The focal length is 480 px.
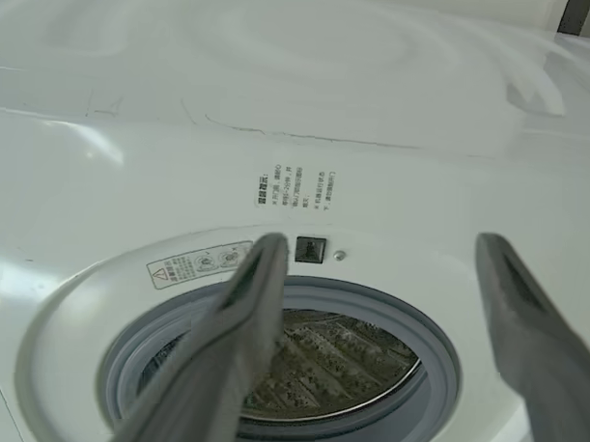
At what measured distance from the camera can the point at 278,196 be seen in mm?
315

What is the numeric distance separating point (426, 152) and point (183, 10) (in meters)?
0.331

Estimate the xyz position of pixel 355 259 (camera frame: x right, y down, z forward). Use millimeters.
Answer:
(47, 29, 371)

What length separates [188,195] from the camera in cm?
31.7

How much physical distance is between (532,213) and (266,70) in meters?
0.230

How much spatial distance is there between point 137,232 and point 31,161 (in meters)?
0.072

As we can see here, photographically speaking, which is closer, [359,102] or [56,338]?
[359,102]

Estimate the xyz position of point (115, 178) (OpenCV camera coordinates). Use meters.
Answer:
(-0.108, -0.027, 0.312)

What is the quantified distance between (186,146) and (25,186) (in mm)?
105

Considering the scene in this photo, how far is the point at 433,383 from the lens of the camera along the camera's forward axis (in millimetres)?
461

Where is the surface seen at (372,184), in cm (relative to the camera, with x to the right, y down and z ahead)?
(5.0, -2.4, 30.7)

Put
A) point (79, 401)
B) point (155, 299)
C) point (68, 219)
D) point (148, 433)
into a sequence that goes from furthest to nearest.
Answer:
point (79, 401)
point (155, 299)
point (68, 219)
point (148, 433)

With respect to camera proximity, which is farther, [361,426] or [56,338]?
[361,426]

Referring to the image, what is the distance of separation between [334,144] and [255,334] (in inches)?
8.52

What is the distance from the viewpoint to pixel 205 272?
382mm

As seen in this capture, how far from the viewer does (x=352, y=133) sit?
30.3 cm

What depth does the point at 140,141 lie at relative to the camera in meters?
0.297

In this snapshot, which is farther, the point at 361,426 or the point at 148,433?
the point at 361,426

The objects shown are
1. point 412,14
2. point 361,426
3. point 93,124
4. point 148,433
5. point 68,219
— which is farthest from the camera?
point 412,14

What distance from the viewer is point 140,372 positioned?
44.9cm

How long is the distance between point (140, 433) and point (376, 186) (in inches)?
10.01

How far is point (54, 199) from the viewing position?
0.323m

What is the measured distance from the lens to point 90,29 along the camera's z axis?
0.416m
